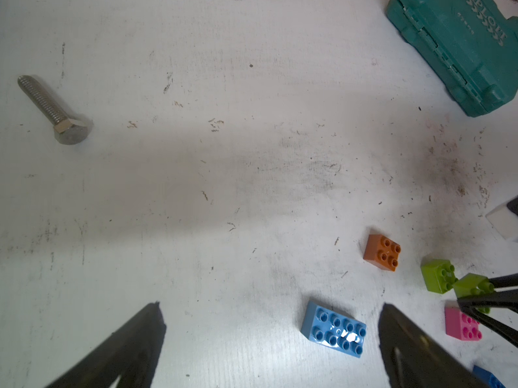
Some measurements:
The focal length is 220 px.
Question: How much reach is still needed along the approach axis to get level with the pink lego brick at (462, 326)? Tell me briefly.
Answer: Around 11.4 cm forward.

Question: Determine the axial distance between the fingertips and the metal bolt at (70, 130). Tell me briefly.
Answer: Looks like 13.1 cm.

Question: am i left of the orange brick at (381, 248)
Return a boolean.
Answer: true

